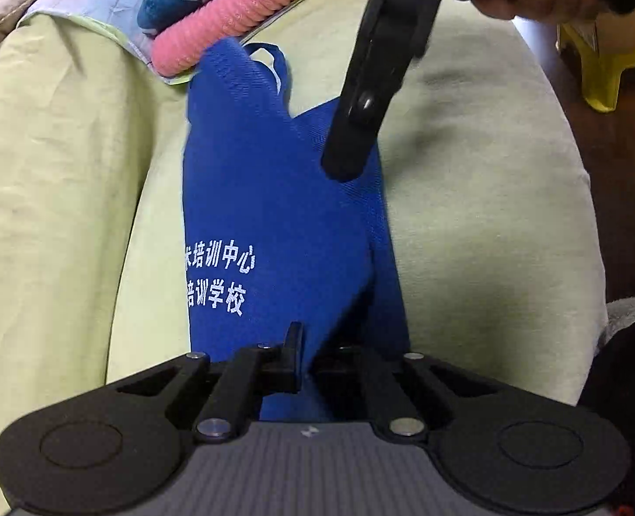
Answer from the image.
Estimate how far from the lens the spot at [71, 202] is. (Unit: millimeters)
420 mm
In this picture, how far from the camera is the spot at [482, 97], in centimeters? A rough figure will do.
16 cm
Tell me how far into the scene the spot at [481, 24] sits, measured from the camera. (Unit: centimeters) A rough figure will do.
18 cm
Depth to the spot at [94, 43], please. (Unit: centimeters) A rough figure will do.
41 cm
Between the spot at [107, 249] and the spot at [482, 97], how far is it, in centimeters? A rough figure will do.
56 cm
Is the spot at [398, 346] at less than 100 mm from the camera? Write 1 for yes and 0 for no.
0
